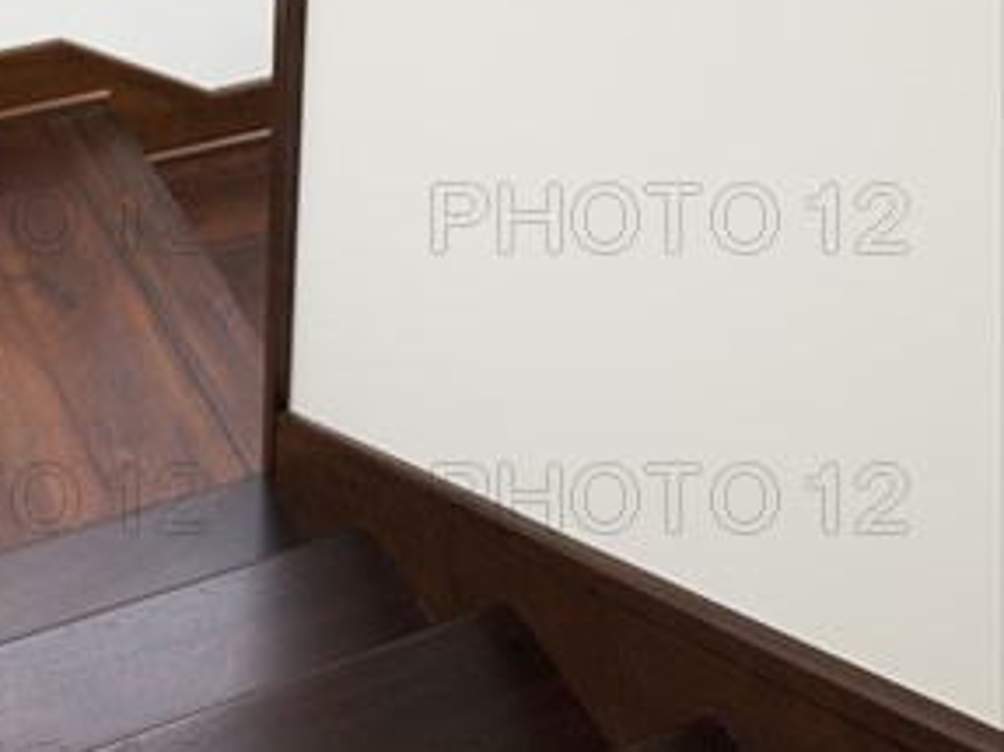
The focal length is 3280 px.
Query: camera to the wood plank at (89, 309) distance pls
A rough figure will do.
Result: About 4.9m
